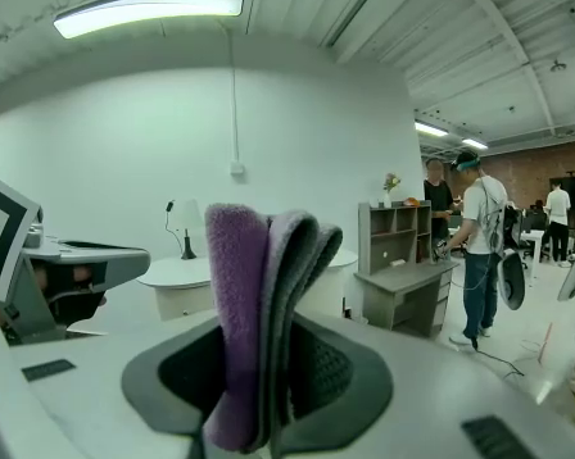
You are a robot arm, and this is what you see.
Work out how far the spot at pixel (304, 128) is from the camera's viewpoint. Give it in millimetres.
1436 mm.
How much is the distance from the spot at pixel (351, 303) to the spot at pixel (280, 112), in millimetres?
1742 mm.
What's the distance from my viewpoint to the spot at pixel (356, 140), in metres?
1.593 m.
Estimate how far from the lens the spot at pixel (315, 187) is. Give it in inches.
59.6 in.
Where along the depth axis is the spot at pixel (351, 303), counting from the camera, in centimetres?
172.8 cm.
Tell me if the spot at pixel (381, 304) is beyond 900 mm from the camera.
Yes.
